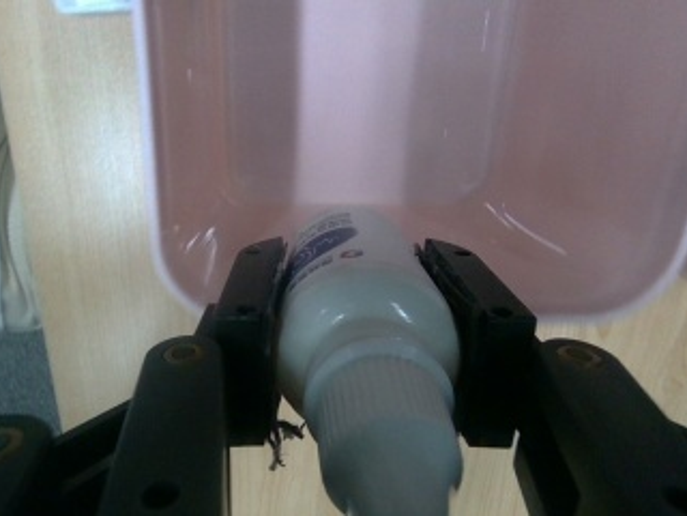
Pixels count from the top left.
Which is farther from the spot the photo was taken from, the bottle at [368, 323] or the box at [454, 138]?
=> the box
Can you tell how far pixel [621, 379] is from the camera?
=> ~6.8 cm
What is the distance between the bottle at [368, 323] and pixel [527, 446], measured point to point?
=> ~3.1 cm
